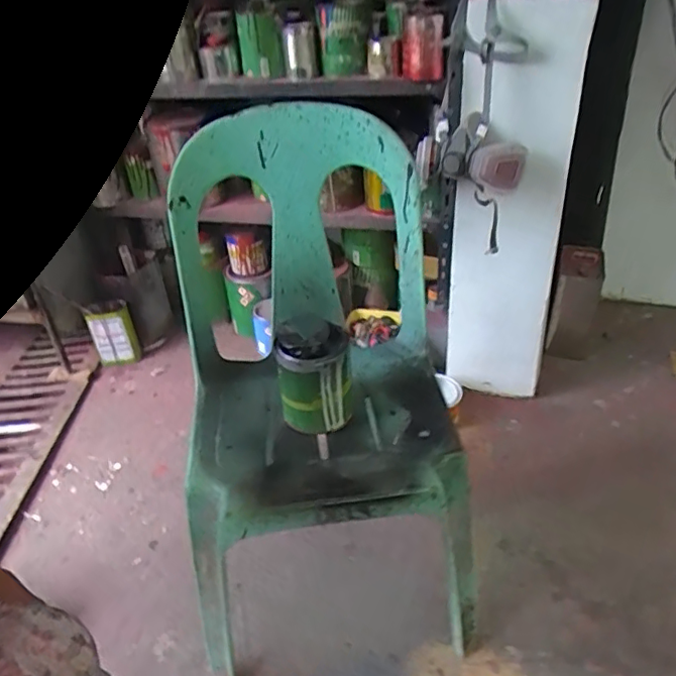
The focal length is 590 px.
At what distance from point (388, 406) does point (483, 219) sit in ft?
1.793

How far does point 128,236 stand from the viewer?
1897mm

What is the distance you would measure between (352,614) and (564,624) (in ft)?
1.205

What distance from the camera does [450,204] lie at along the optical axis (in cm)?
136.7

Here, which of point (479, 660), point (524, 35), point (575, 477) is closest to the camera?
point (479, 660)

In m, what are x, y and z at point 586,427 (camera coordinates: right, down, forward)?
(0.577, 0.207, 1.363)

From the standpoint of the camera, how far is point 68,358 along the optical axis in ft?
5.757

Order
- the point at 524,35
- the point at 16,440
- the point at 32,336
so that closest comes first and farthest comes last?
the point at 524,35 → the point at 16,440 → the point at 32,336

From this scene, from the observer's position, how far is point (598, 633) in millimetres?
982

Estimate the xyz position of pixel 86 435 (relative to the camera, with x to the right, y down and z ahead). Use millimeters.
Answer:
(-664, 257, 1549)

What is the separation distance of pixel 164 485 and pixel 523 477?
80.8 centimetres

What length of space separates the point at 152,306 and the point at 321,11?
0.994m

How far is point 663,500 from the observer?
1.150 meters

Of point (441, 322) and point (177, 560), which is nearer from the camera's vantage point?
point (177, 560)

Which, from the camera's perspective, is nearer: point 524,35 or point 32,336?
point 524,35

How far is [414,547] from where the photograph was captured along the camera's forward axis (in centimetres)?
111.8

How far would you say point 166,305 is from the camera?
6.349 feet

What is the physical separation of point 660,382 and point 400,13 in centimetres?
110.4

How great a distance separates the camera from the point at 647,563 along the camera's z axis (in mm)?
1071

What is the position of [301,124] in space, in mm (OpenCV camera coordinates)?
(-62, -356, 981)

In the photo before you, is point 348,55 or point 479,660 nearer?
point 479,660

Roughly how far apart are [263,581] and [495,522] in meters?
0.477

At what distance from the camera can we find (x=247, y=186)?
1.666 meters
